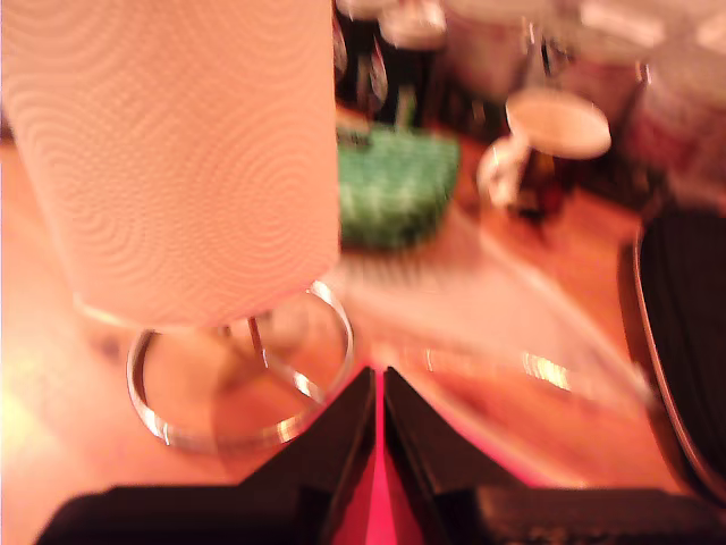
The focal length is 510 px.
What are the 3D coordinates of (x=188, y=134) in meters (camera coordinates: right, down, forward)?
(-0.059, -0.046, 0.168)

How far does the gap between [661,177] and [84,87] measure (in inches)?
16.73

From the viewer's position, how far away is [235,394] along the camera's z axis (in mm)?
306

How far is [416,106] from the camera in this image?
47.2 centimetres

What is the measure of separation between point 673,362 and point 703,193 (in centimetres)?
17.6

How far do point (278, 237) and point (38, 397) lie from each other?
196 mm

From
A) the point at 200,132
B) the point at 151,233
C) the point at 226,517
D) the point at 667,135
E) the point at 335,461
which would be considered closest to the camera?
the point at 226,517

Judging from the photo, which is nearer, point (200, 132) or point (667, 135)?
point (200, 132)

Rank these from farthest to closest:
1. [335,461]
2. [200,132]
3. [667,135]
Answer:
[667,135] → [200,132] → [335,461]

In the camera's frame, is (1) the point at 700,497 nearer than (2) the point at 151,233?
No

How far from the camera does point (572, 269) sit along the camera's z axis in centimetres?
40.9

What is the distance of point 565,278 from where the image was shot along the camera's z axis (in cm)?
40.1

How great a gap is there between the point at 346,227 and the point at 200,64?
22.4 centimetres

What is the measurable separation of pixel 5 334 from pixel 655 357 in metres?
0.408

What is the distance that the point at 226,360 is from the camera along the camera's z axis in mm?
321

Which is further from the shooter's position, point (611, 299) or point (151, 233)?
point (611, 299)

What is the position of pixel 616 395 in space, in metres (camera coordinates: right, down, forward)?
(0.157, 0.077, 0.329)

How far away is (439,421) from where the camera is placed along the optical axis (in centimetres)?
10.0

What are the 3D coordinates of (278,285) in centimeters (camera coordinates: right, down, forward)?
(-3.9, 0.4, 21.8)

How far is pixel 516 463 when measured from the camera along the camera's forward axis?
0.292m

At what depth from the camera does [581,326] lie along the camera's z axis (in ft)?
1.204

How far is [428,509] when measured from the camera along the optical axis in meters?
0.077

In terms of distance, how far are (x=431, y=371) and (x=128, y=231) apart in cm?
20.5
